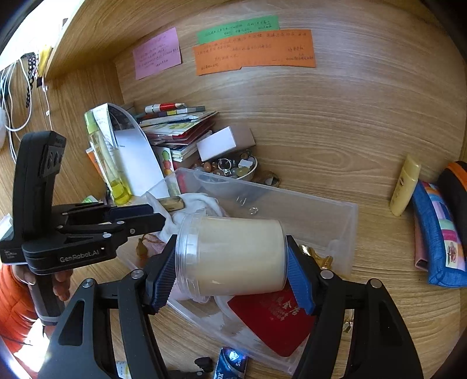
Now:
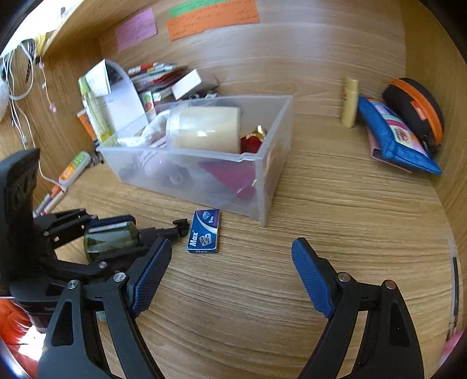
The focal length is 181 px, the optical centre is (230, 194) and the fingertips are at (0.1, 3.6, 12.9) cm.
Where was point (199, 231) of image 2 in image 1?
[225, 373]
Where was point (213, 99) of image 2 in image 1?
[249, 180]
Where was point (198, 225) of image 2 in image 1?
[224, 365]
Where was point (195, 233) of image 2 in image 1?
[220, 374]
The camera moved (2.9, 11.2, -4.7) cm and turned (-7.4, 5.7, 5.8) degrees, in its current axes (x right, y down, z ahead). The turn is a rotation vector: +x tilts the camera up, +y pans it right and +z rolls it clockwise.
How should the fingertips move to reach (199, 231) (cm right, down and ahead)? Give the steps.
Same point in image 1: (225, 373)
Lens distortion: too large to triangulate
Depth: about 16.8 cm
Right of the camera: about -3.0 cm
Down from the camera: about 3.6 cm
Offset = (right, down, depth) - fingertips = (-3.0, 3.6, 16.8) - (0.1, 3.6, 12.9) = (-3.1, 0.0, 3.9) cm
Between the fingers? no
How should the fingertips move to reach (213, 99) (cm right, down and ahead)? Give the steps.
Same point in image 1: (249, 180)
Lens distortion: too large to triangulate
Depth: about 25.9 cm
Right of the camera: about -2.8 cm
Down from the camera: about -15.1 cm
Offset = (right, down, depth) - fingertips = (-2.8, -15.1, 25.9) - (0.1, 3.6, 12.9) = (-2.9, -18.7, 13.0) cm
Between the fingers? no
